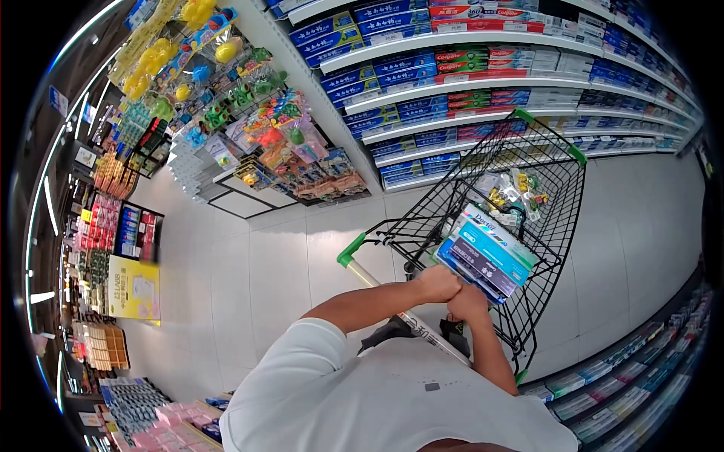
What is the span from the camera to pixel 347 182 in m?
1.23

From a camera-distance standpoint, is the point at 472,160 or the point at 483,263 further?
the point at 472,160

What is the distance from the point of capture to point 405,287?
46.6 cm

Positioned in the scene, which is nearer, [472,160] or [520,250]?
[520,250]

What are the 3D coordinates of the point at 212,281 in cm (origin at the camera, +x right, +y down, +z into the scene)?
(-146.0, 48.6, 179.8)

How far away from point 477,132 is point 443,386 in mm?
1137

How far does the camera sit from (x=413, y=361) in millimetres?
315

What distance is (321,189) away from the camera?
50.56 inches

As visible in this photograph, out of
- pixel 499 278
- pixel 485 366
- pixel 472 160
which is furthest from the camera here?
pixel 472 160

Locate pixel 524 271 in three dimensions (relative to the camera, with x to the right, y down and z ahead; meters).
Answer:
(0.376, 0.099, 0.458)

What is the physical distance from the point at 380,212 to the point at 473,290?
3.620 feet

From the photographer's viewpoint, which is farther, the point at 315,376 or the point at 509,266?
the point at 509,266

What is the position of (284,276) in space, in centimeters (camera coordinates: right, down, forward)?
(-61.2, 34.6, 162.4)

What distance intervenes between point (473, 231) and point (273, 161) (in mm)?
785

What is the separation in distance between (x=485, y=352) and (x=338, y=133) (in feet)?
3.09

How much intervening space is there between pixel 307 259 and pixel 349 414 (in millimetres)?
1494

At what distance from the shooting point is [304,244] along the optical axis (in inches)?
64.41

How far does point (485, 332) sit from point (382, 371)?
232mm

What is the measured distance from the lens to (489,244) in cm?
50.2

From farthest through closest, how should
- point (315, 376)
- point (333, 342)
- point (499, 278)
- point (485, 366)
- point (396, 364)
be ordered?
point (499, 278) → point (485, 366) → point (396, 364) → point (333, 342) → point (315, 376)

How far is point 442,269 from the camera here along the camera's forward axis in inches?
18.93

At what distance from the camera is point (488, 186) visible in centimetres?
88.2

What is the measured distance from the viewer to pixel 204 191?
1264 mm
